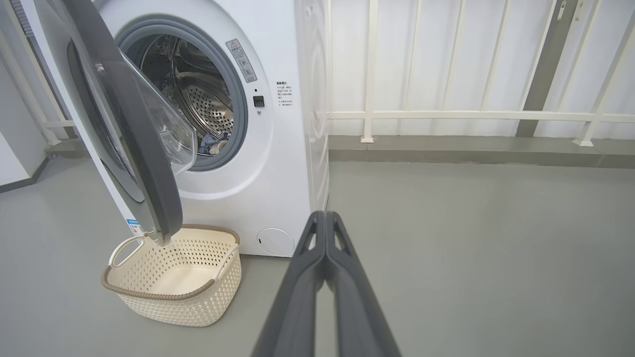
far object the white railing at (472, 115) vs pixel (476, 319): white railing at (472, 115)
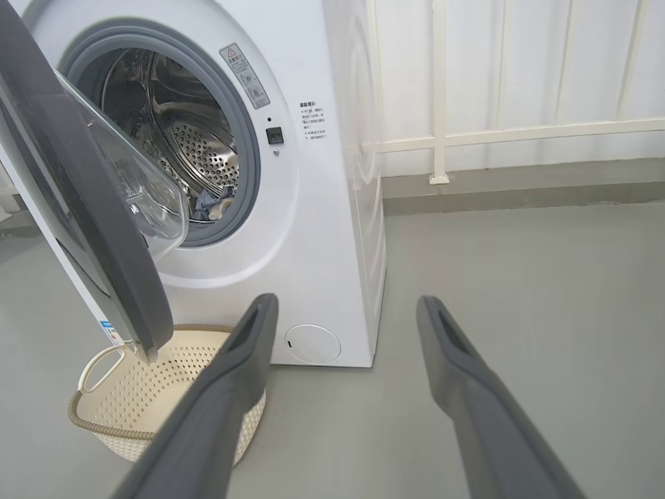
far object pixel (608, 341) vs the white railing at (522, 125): white railing at (522, 125)
